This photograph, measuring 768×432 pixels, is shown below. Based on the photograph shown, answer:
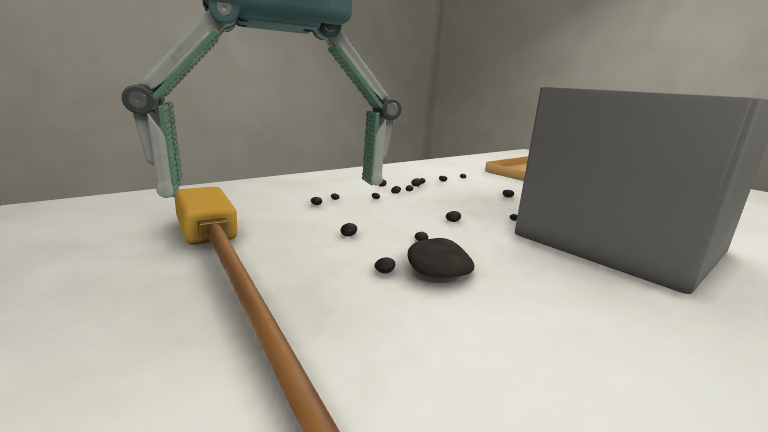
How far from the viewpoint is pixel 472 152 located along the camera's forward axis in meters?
4.101

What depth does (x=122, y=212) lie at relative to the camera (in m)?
1.030

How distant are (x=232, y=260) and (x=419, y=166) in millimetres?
1293

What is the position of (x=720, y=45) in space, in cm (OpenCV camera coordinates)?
(216.4, -109.7, 254.1)

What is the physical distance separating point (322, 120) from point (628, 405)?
3.359 metres

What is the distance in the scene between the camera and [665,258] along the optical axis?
806 millimetres

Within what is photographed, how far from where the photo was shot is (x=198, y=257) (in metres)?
0.811

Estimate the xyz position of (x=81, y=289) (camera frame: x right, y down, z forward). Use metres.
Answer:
(-0.511, 0.124, 0.668)

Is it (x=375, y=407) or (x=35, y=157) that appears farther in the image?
(x=35, y=157)

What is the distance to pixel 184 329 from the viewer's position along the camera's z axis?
58.3cm

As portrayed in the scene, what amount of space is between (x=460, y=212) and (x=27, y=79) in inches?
100.86

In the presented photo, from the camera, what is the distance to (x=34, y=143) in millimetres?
2311

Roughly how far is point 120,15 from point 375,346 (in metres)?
2.810

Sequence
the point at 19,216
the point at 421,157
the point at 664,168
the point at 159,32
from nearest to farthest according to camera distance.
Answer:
the point at 664,168
the point at 19,216
the point at 159,32
the point at 421,157

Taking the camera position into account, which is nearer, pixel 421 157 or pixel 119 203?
pixel 119 203

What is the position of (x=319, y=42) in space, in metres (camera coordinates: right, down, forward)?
(-0.542, -1.459, 3.322)

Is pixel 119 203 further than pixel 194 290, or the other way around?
pixel 119 203

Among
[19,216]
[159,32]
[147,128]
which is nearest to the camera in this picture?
[147,128]

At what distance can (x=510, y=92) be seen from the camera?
3675 millimetres

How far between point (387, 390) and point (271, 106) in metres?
3.064

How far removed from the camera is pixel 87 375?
485 mm

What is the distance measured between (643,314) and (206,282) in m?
0.790

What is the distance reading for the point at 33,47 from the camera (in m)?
2.196
